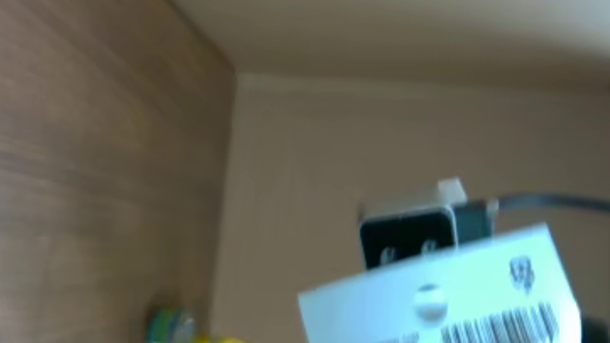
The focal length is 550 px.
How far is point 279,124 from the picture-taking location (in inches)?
37.13

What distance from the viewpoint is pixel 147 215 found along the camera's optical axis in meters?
0.67

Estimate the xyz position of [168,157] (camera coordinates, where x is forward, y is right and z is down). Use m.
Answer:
(0.717, -0.177, -0.016)

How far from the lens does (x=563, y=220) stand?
2.846 feet

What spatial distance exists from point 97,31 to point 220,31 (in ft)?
0.86

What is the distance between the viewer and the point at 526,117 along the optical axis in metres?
0.89

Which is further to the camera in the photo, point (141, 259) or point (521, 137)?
point (521, 137)

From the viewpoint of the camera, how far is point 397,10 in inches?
26.57

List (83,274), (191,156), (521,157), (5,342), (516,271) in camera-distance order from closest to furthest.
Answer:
(516,271) < (5,342) < (83,274) < (191,156) < (521,157)

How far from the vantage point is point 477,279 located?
149mm

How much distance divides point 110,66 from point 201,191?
31.0 centimetres

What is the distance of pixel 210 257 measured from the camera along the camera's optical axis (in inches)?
35.48

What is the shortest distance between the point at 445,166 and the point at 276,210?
11.42 inches

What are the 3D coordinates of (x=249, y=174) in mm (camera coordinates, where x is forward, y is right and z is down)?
(945, -95, 7)

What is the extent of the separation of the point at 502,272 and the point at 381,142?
0.77 meters

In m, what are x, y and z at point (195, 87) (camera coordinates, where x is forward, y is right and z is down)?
(0.791, -0.155, -0.118)

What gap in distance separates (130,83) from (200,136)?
0.719 ft

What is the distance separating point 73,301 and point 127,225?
12.0 cm

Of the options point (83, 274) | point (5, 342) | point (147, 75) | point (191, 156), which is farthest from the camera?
point (191, 156)

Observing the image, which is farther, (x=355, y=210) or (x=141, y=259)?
(x=355, y=210)

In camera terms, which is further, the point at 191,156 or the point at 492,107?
the point at 492,107

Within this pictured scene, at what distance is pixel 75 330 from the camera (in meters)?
0.53

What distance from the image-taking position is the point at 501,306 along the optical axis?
0.485ft
